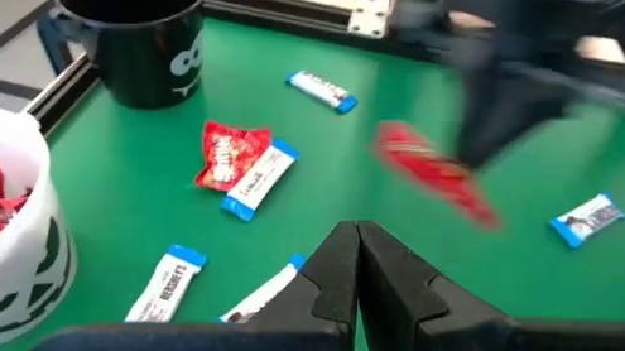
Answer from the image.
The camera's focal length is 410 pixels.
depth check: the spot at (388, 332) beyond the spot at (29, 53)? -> no
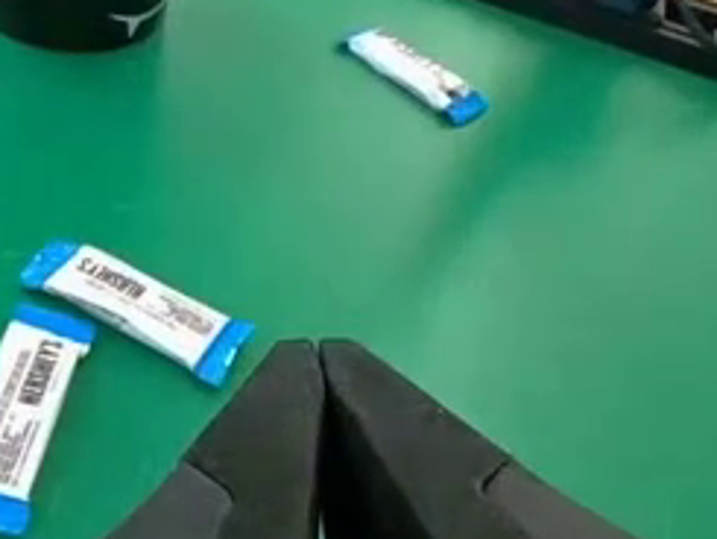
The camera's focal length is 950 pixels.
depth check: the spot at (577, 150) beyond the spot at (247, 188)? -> yes
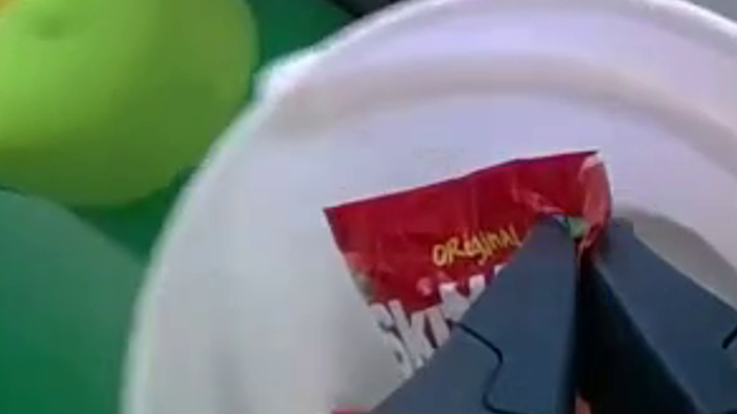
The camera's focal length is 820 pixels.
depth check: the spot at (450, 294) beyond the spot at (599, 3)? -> no
